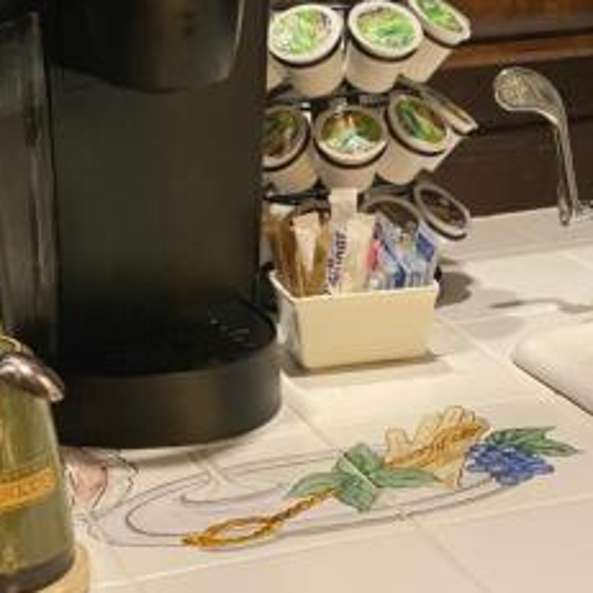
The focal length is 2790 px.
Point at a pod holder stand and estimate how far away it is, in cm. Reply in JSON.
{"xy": [345, 88], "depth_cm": 175.0}
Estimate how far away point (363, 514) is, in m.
1.467
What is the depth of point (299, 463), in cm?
153.6
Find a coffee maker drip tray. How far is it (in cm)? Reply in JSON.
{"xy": [175, 383], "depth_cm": 154.5}
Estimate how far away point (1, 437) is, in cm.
134.2
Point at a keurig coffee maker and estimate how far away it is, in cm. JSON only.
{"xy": [83, 121], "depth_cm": 154.4}
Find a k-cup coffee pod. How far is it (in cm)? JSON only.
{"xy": [309, 47], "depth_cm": 171.3}
